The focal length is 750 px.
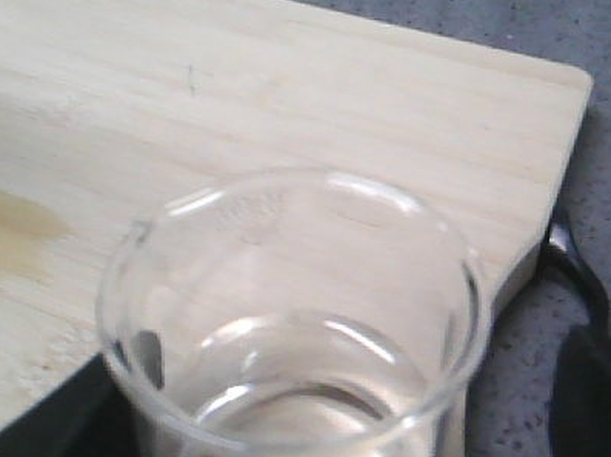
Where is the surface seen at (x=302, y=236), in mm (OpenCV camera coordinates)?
(-1, 1, 136)

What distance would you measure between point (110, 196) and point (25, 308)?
0.138 ft

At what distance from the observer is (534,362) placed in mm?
185

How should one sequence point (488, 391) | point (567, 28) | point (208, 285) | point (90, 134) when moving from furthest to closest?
point (567, 28) > point (90, 134) > point (488, 391) > point (208, 285)

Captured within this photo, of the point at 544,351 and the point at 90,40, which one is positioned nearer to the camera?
the point at 544,351

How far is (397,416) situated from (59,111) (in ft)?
0.582

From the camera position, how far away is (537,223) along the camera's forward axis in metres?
0.200

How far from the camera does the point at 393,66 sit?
0.267 meters

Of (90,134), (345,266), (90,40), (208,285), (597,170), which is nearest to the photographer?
(208,285)

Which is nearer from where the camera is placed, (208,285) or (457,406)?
(208,285)

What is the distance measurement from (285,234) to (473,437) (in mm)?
70

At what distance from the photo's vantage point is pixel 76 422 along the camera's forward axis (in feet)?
0.297

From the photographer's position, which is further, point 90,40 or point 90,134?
point 90,40

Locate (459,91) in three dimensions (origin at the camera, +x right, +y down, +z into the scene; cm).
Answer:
(5.3, -4.7, 25.5)

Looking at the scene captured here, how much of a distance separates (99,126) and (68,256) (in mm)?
58

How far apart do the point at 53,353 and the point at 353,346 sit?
2.56 inches

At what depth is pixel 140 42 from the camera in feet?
0.902

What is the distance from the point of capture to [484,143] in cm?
23.0

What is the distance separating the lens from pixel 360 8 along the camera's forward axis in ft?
1.145

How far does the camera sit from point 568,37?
0.334 meters

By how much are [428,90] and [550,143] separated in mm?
47

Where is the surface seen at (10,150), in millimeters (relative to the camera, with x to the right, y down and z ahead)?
(-83, -22, 220)

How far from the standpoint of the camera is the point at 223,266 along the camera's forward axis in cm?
12.5
